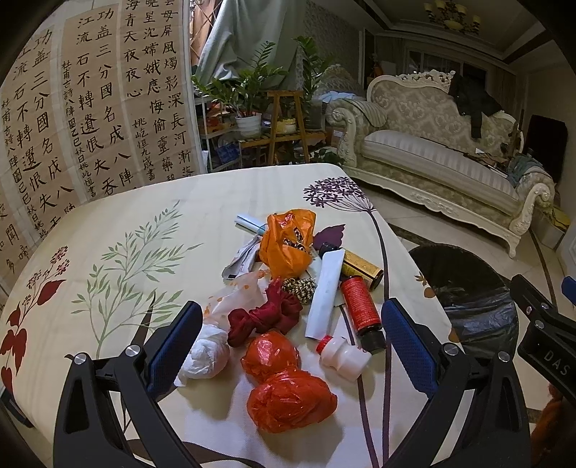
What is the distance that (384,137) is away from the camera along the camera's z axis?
4.454 feet

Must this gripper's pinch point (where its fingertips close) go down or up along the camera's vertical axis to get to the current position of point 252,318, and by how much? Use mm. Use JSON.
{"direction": "down", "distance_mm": 25}

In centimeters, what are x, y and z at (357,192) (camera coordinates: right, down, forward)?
(11.4, -8.4, 36.1)

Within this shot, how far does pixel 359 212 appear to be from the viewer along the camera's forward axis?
1.034 feet

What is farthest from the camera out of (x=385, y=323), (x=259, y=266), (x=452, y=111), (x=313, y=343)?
(x=452, y=111)

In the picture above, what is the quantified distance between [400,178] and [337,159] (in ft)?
1.586

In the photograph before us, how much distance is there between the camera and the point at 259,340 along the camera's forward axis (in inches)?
5.64

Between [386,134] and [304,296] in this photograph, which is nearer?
[304,296]

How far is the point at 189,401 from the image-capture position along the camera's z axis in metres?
0.126

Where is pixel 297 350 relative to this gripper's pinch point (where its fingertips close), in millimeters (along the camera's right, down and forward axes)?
(6, 52, 32)

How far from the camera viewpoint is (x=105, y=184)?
67.1 cm

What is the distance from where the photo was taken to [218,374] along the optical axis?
0.483ft

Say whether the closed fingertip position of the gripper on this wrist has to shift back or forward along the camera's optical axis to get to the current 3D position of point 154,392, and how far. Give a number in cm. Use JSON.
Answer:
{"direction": "back", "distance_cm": 8.0}

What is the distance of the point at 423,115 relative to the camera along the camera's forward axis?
1483mm

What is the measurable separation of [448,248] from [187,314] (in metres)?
0.453

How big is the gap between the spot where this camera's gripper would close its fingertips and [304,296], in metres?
0.065

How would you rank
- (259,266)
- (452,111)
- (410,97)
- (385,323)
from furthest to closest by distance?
1. (410,97)
2. (452,111)
3. (259,266)
4. (385,323)

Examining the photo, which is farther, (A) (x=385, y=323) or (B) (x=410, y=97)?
(B) (x=410, y=97)

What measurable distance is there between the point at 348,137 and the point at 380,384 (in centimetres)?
166.2

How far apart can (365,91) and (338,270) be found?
15.425 feet

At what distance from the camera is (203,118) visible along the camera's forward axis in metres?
1.096

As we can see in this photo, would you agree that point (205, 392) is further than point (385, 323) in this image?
Yes

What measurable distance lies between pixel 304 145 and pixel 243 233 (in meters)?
1.159

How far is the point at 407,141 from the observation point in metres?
1.285

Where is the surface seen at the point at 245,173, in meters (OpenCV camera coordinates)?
(-0.093, -0.141, 0.437)

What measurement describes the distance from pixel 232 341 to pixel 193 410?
0.230 ft

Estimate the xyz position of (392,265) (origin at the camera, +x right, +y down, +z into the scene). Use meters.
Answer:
(0.117, 0.027, 0.234)
